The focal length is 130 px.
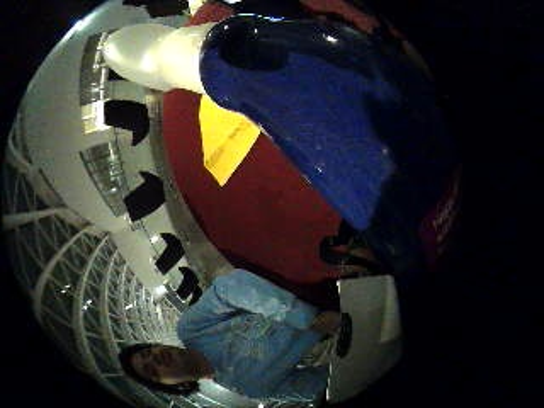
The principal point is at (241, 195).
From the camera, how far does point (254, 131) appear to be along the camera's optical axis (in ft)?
0.615

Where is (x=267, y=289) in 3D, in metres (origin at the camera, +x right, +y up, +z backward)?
(0.065, -0.234, -0.275)

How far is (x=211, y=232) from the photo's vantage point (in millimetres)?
414

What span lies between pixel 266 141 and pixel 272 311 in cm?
34.9

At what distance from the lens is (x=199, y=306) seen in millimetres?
328

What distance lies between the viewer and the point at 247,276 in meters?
0.336

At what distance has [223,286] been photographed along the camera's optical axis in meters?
0.324

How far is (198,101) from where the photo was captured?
251mm

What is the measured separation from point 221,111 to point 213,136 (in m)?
0.054

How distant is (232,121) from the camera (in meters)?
0.208

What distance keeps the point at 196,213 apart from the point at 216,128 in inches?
11.98

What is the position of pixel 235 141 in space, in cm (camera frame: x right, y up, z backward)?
(-1.0, 9.1, -21.8)

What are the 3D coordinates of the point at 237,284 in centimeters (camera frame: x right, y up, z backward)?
(-1.1, -24.5, -31.4)

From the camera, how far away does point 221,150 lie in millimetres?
247

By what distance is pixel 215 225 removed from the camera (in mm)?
381
